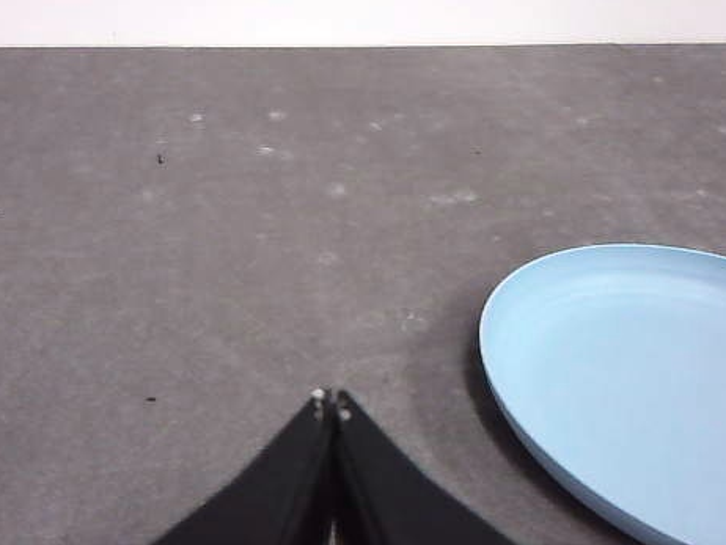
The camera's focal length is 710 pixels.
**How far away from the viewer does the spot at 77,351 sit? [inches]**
12.6 in, roughly.

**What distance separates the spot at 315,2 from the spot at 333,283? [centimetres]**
~45.5 cm

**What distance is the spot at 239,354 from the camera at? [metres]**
Depth: 0.328 m.

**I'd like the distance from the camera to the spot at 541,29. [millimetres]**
I'd say 811 mm.

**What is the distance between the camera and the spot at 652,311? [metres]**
Around 0.376 m.

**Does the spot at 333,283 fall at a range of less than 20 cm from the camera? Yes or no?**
No

